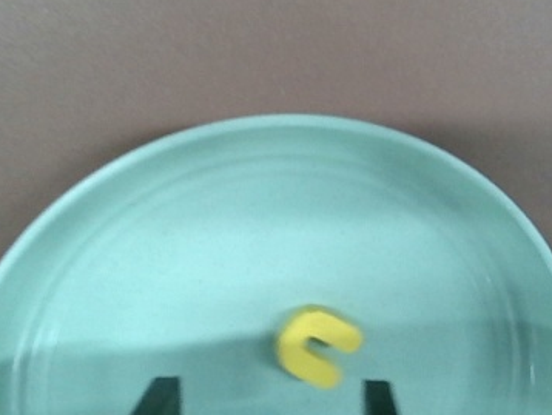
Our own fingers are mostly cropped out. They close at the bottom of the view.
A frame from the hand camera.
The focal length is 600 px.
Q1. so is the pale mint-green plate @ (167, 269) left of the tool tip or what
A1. yes

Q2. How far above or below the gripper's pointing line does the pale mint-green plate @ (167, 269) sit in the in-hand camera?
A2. up: 1.3 inches

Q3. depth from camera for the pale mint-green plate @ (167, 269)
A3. 7.5 inches

